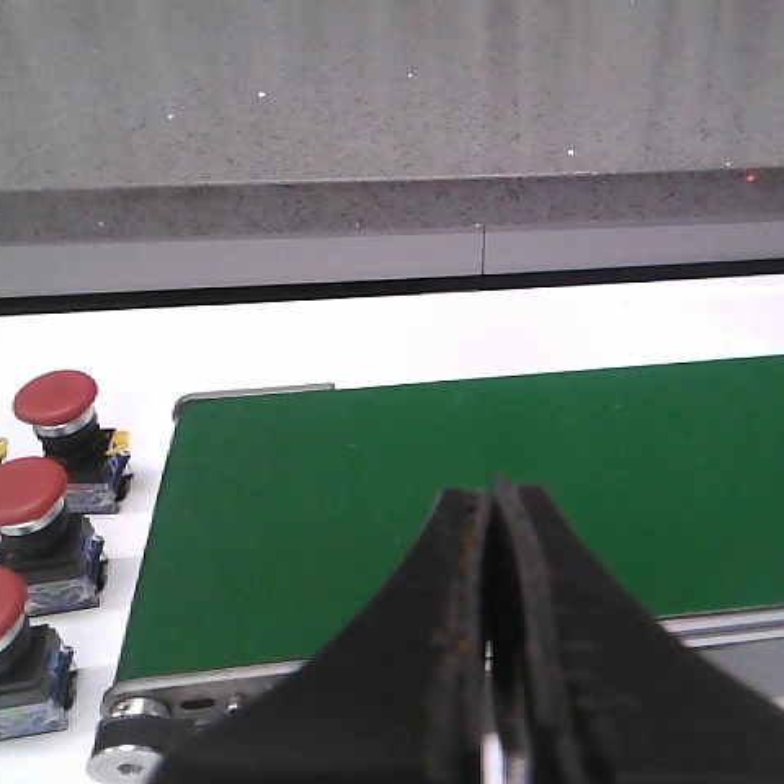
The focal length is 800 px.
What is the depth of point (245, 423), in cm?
39.0
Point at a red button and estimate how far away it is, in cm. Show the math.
Pixel: (54, 399)
Opposite edges: (15, 398), (93, 398)
Size in the image = 93 - 15 = 78 px
Real size ~ 3.6 cm
Distance from the camera = focal length * real size / size in the image = 800 * 3.6 / 78 = 36.9 cm
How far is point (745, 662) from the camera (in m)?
0.368
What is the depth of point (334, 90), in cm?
64.9
